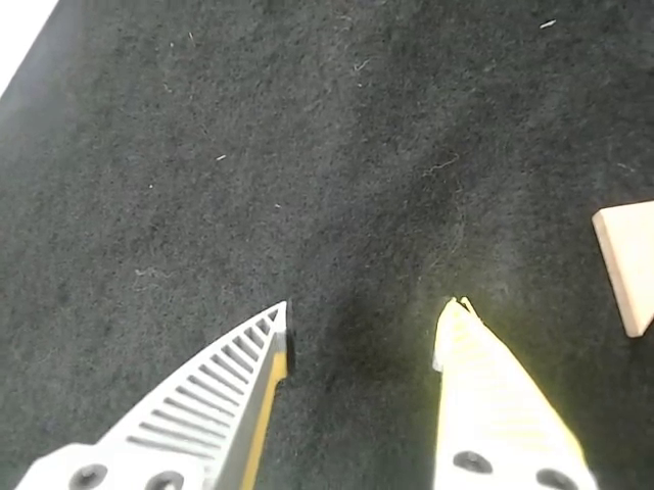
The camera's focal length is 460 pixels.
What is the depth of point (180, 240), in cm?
15.2
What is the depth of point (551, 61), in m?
0.144
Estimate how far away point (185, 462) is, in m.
0.073
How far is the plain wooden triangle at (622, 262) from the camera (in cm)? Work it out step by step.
Actual size ≈ 3.2 cm
Edge pixels: (622, 205), (622, 323)
Size in pixels = 323 − 205 = 118 px
Distance = focal length × actual size ÷ size in pixels = 460 × 3.2 ÷ 118 = 12.5 cm
